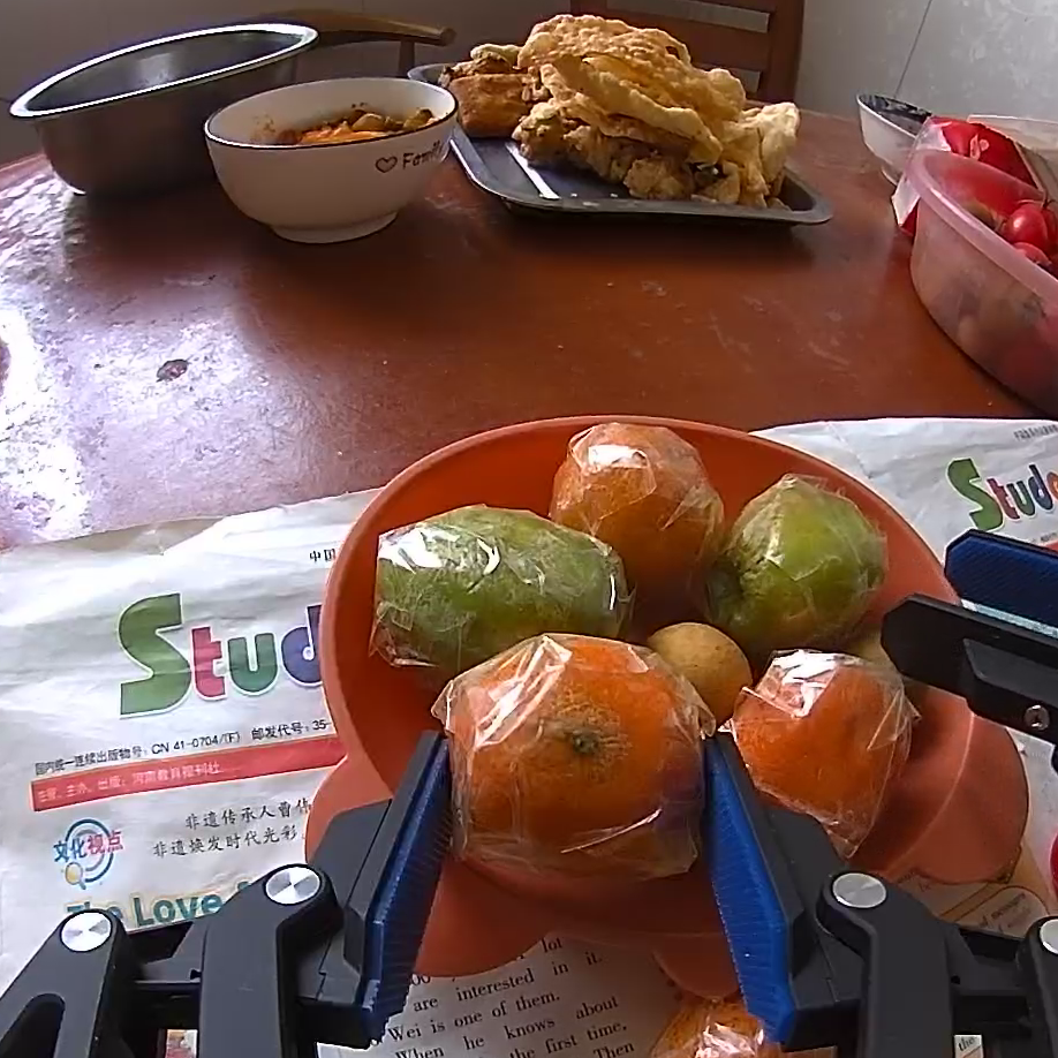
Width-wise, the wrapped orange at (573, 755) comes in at 39 millimeters.
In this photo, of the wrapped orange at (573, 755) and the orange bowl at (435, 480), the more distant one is the orange bowl.
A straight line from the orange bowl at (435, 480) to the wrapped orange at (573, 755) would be 90 millimeters long.
